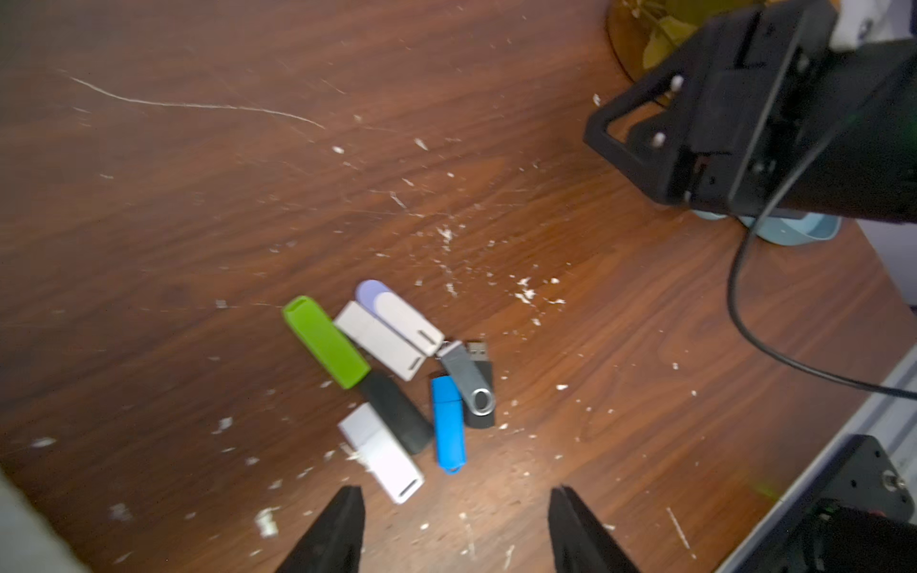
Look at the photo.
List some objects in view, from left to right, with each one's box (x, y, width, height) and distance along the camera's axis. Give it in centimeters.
white usb stick: [334, 301, 92, 80], 19.8 cm
white usb stick: [338, 403, 86, 101], 18.7 cm
white usb stick: [356, 280, 88, 76], 20.2 cm
blue usb stick: [431, 376, 35, 98], 19.8 cm
black swivel usb drive: [462, 342, 33, 87], 21.6 cm
yellow container: [607, 0, 156, 81], 30.8 cm
light blue container: [693, 210, 149, 36], 29.6 cm

